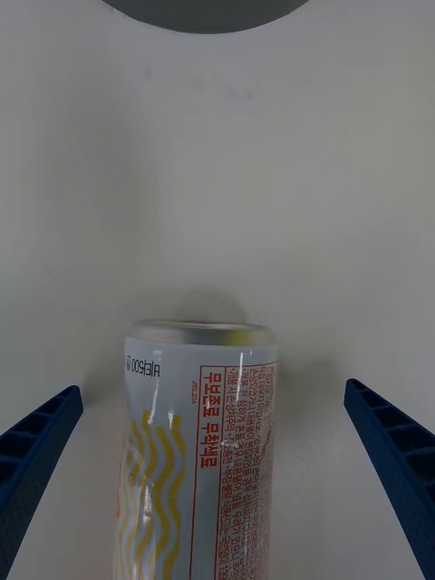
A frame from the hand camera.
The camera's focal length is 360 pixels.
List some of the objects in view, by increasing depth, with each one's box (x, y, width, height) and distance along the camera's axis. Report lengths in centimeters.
white beverage can: [113, 321, 164, 259]; 9.6 cm
dark gray round object: [105, 0, 201, 34]; 14.6 cm

